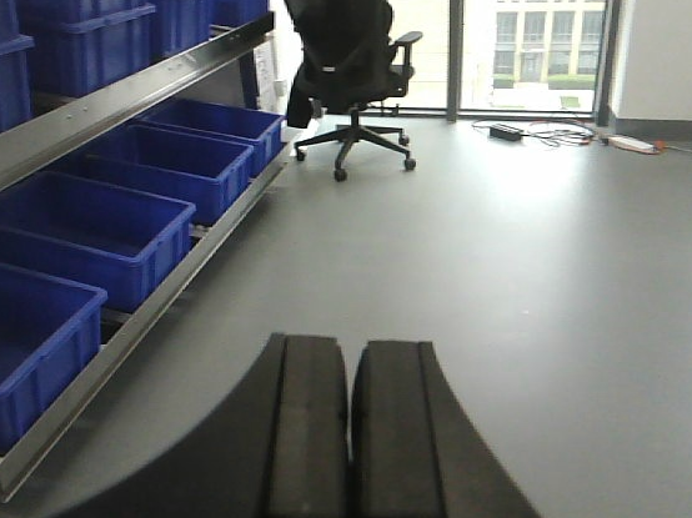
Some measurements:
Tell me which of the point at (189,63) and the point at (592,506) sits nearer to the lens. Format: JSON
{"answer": "point at (592,506)"}
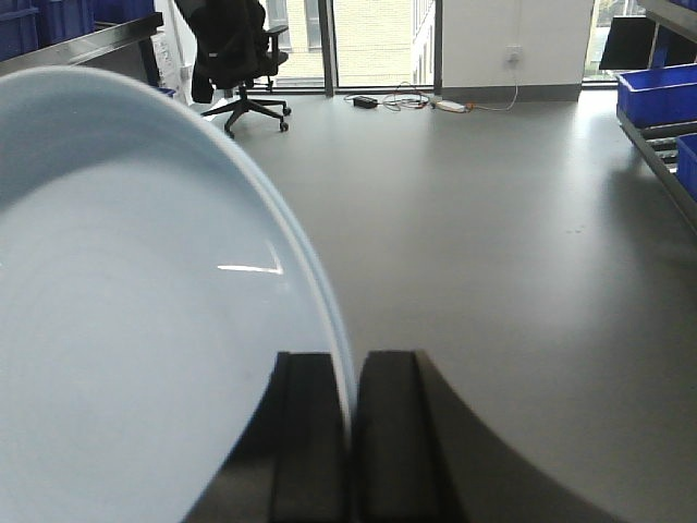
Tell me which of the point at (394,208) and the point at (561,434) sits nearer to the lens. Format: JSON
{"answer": "point at (561,434)"}
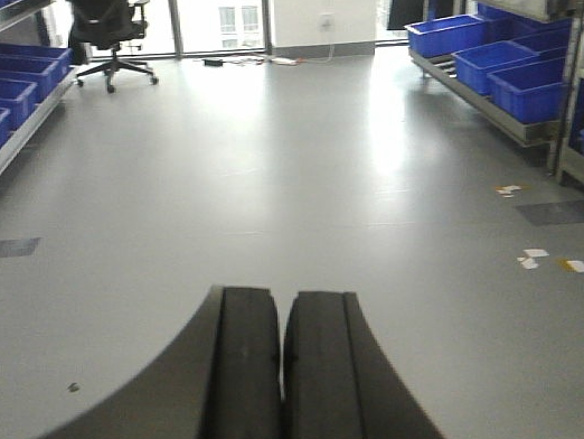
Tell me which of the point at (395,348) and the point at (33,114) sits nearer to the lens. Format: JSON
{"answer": "point at (395,348)"}
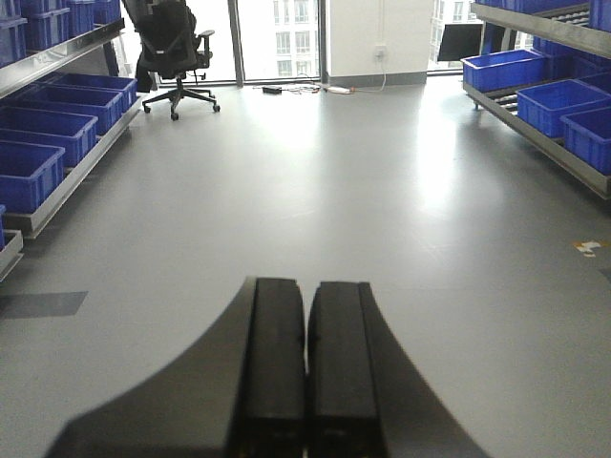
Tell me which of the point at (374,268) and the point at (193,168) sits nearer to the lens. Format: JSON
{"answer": "point at (374,268)"}
